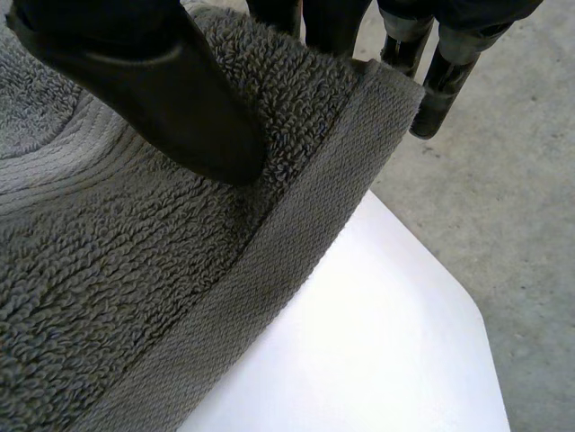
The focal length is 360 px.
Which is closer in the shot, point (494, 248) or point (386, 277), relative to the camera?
point (386, 277)

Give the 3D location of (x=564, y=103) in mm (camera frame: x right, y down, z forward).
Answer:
(368, -144, 460)

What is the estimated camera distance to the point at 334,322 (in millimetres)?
248

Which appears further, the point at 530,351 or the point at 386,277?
the point at 530,351

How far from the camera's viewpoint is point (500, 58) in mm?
472

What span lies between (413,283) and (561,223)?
266mm

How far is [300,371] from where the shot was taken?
0.194 metres

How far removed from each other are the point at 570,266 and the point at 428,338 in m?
0.326

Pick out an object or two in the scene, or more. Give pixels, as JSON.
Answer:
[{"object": "towel", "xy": [135, 270]}]

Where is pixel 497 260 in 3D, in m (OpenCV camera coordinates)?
(0.329, 0.073, 0.543)

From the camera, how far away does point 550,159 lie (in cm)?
48.3

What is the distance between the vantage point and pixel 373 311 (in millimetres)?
297

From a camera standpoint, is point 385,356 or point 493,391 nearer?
point 385,356

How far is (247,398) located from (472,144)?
492 millimetres

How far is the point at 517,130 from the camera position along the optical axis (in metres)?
0.488

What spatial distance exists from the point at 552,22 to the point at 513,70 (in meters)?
0.064

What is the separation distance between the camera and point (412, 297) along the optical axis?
38.4cm

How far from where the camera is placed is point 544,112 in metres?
0.471
